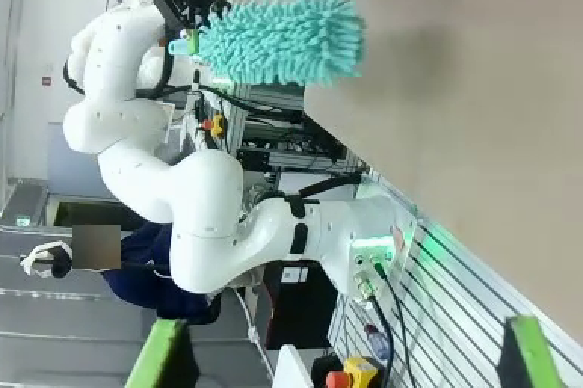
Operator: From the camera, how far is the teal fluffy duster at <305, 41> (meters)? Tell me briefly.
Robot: The teal fluffy duster at <305, 41> appears at a camera distance of 0.590 m.
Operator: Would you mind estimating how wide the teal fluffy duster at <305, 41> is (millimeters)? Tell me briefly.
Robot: To fit around the teal fluffy duster at <305, 41>, the fingers should spread 96 mm.
